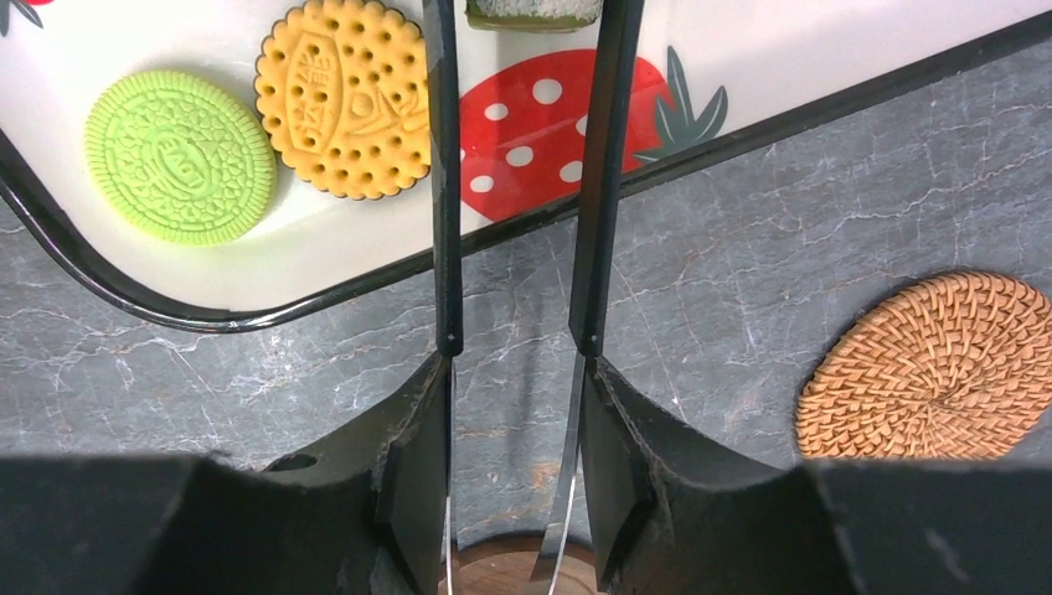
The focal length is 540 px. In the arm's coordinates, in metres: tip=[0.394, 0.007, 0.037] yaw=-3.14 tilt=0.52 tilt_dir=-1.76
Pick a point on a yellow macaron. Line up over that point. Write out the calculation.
Yellow macaron: pixel (345, 98)
Going straight down, the gripper lands at: (509, 319)
Offset right in the image: about -0.042 m
Offset up in the image: about 0.068 m
Image right, in the arm's axes = (cos(yaw), sin(yaw)) = (cos(-3.14), sin(-3.14)) = (-1.000, -0.002)
Image up, in the arm's axes = (-sin(yaw), cos(yaw)) = (0.002, -1.000)
Move = offset right * image right + offset up * image up = -0.042 * (-1.000, -0.002) + 0.068 * (0.002, -1.000) = (0.042, -0.068) m
New position = tip + move = (0.394, 0.007) + (0.042, -0.068) = (0.436, -0.061) m
Length of the move = sqrt(0.042^2 + (-0.068)^2) = 0.080 m
Lined up before the move (within 0.02 m)? 0.080 >= 0.02, so no
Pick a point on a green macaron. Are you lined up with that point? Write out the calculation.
Green macaron: pixel (180, 155)
Going straight down, the gripper lands at: (509, 319)
Offset right in the image: about -0.084 m
Offset up in the image: about 0.054 m
Image right, in the arm's axes = (cos(yaw), sin(yaw)) = (cos(-3.14), sin(-3.14)) = (-1.000, -0.002)
Image up, in the arm's axes = (-sin(yaw), cos(yaw)) = (0.002, -1.000)
Move = offset right * image right + offset up * image up = -0.084 * (-1.000, -0.002) + 0.054 * (0.002, -1.000) = (0.084, -0.054) m
New position = tip + move = (0.394, 0.007) + (0.084, -0.054) = (0.478, -0.047) m
Length of the move = sqrt(0.084^2 + (-0.054)^2) = 0.100 m
Lined up (within 0.02 m)? 0.100 >= 0.02, so no
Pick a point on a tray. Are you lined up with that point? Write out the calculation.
Tray: pixel (125, 300)
Going straight down, the gripper lands at: (509, 319)
Offset right in the image: about -0.105 m
Offset up in the image: about 0.017 m
Image right, in the arm's axes = (cos(yaw), sin(yaw)) = (cos(-3.14), sin(-3.14)) = (-1.000, -0.002)
Image up, in the arm's axes = (-sin(yaw), cos(yaw)) = (0.002, -1.000)
Move = offset right * image right + offset up * image up = -0.105 * (-1.000, -0.002) + 0.017 * (0.002, -1.000) = (0.105, -0.017) m
New position = tip + move = (0.394, 0.007) + (0.105, -0.017) = (0.499, -0.010) m
Length of the move = sqrt(0.105^2 + (-0.017)^2) = 0.106 m
Lined up (within 0.02 m)? 0.106 >= 0.02, so no
